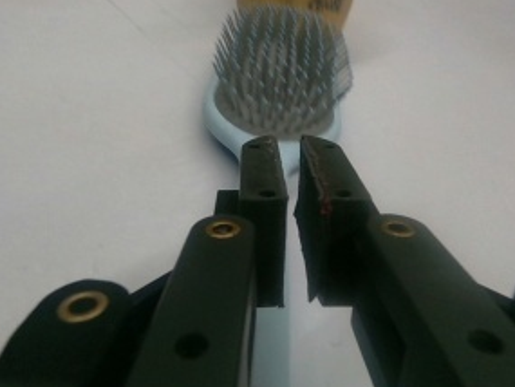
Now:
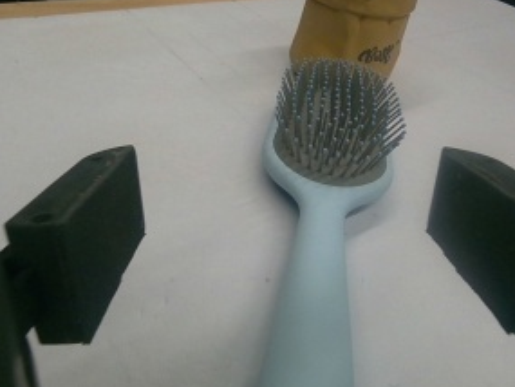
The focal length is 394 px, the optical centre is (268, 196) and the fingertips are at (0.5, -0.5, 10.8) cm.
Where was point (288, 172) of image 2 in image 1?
[229, 127]
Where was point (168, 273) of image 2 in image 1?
[97, 240]
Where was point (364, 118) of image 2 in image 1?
[309, 68]
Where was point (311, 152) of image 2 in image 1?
[253, 105]
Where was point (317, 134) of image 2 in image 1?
[258, 86]
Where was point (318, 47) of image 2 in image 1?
out of view
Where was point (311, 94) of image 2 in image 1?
[254, 44]
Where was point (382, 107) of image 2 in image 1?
[329, 58]
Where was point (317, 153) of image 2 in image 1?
[258, 106]
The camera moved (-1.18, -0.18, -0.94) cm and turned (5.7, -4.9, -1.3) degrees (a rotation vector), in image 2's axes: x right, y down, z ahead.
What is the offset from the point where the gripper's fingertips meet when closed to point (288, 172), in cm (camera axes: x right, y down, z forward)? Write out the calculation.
Match in image 1: (229, 127)
Lens distortion: small
Corrected for the turn = (229, 127) rotated by (-5.7, 4.9, 1.3) degrees = (264, 167)
Disparity in x = 264 - 288 = -24 px
Pixels from centre = 264 - 268 = -4 px
Depth = (focal length · move right - pixels from centre · move ahead) / disparity = (394 · (-1.18) - (-4) · (-0.94)) / (-24) = (-464.92 - 3.76) / (-24) = -468.68 / (-24) = 19.5 cm
Right of the camera = (x - centre x) · depth / focal length = (288 - 268) · 19.5 / 394 = 1.0 cm
Down from the camera = (y - centre y) · depth / focal length = (172 - 196) · 19.5 / 394 = -1.2 cm
Offset = (right, down, depth) - fingertips = (1.0, -1.2, 19.5) - (0.5, -0.5, 10.8) = (0.5, -0.7, 8.7) cm
Is that point where the fingertips would close? no
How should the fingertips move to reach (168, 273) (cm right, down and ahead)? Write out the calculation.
Match in image 1: (97, 240)
Lens distortion: small
Corrected for the turn = (97, 240) rotated by (-5.7, 4.9, 1.3) degrees = (132, 275)
Disparity in x = 132 - 168 = -36 px
Pixels from centre = 132 - 268 = -136 px
Depth = (focal length · move right - pixels from centre · move ahead) / disparity = (394 · (-1.18) - (-136) · (-0.94)) / (-36) = (-464.92 - 127.84) / (-36) = -592.76 / (-36) = 16.5 cm
Right of the camera = (x - centre x) · depth / focal length = (168 - 268) · 16.5 / 394 = -4.2 cm
Down from the camera = (y - centre y) · depth / focal length = (273 - 196) · 16.5 / 394 = 3.2 cm
Offset = (right, down, depth) - fingertips = (-4.2, 3.2, 16.5) - (0.5, -0.5, 10.8) = (-4.7, 3.7, 5.7) cm
Is that point where the fingertips would close? no
